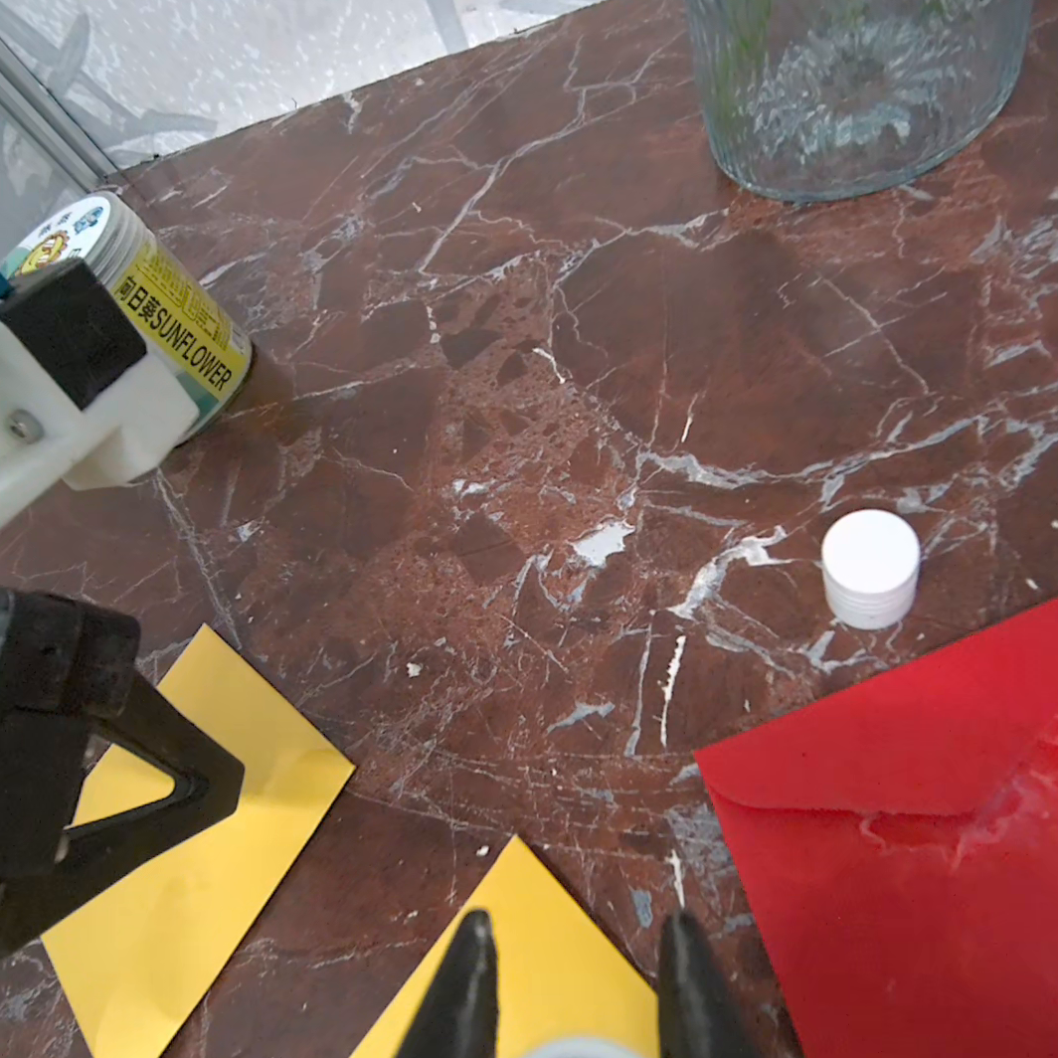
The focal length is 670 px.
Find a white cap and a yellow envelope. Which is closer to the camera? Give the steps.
White cap: at (870, 545), depth: about 17.6 cm
Yellow envelope: at (141, 952), depth: about 22.0 cm
Depths: 17.6 < 22.0
Answer: white cap
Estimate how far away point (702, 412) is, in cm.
24.4
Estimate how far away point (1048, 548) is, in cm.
18.2
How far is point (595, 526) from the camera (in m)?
0.237
